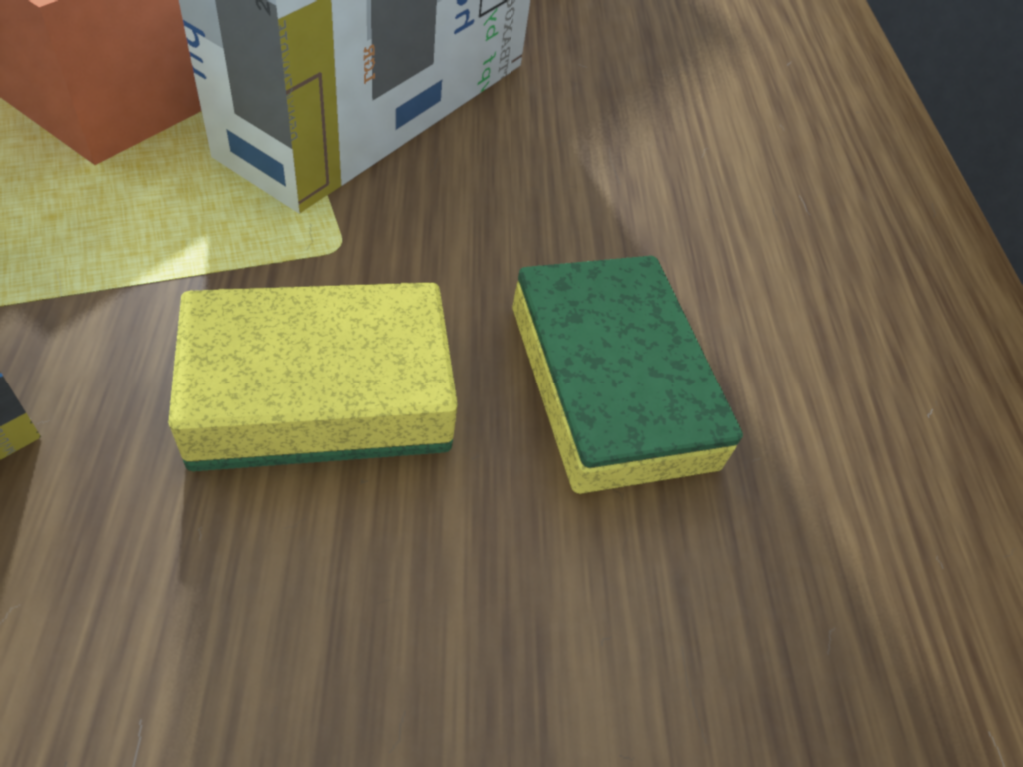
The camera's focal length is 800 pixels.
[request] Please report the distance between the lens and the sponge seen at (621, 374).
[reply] 0.302 metres.
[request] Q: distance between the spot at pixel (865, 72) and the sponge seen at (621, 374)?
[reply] 0.335 metres.
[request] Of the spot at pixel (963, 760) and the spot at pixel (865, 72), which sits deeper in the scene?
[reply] The spot at pixel (865, 72).
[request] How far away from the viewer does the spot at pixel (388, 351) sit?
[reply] 0.288 metres.
